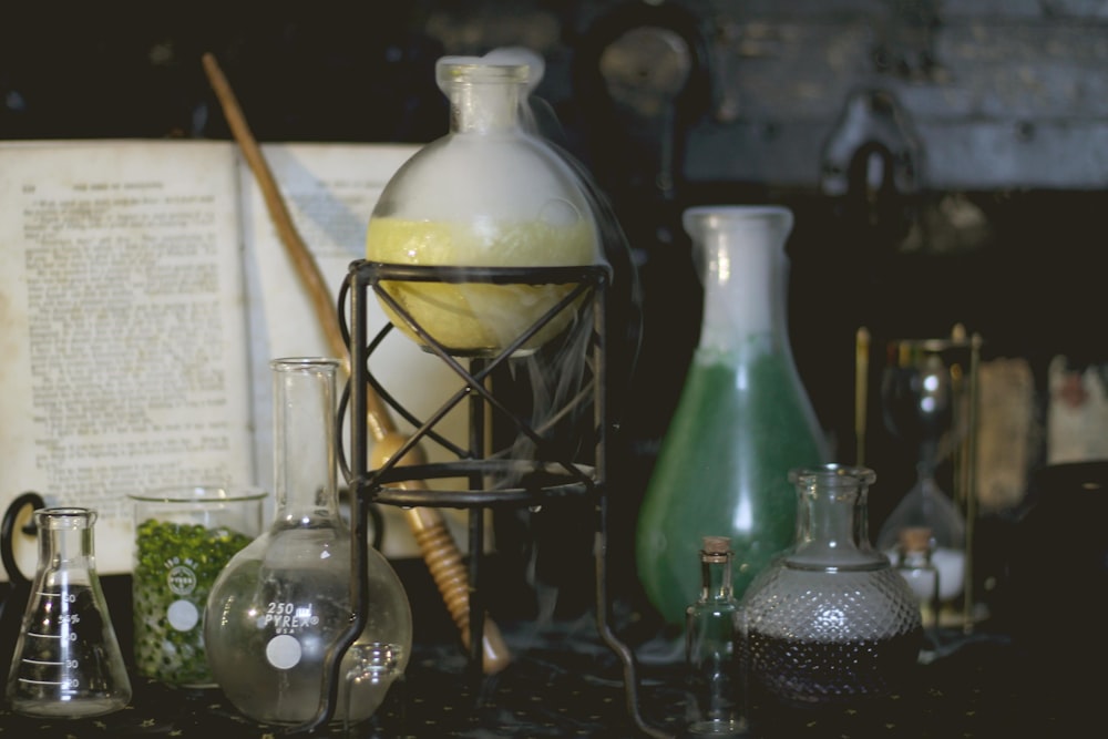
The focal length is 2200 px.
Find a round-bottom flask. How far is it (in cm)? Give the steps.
Location: (304, 578)
Edges: (300, 721), (307, 359)
Apparent size = √((307 − 300)² + (721 − 359)²) = 362 px
Actual size ≈ 14.7 cm
Depth = focal length × actual size / apparent size = 2200 × 14.7 / 362 = 89.3 cm
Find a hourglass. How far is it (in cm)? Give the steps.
Location: (936, 441)
Edges: (925, 339), (936, 632)
Apparent size = √((936 − 925)² + (632 − 339)²) = 293 px
Actual size ≈ 13.8 cm
Depth = focal length × actual size / apparent size = 2200 × 13.8 / 293 = 103.6 cm
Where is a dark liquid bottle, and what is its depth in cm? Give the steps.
Location: (829, 609)
Edges: (820, 709), (842, 468)
Apparent size = √((842 − 820)² + (709 − 468)²) = 242 px
Actual size ≈ 9.9 cm
Depth = focal length × actual size / apparent size = 2200 × 9.9 / 242 = 90.0 cm
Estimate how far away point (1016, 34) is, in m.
1.097
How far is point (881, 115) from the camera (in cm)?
109.2
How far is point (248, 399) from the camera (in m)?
1.007
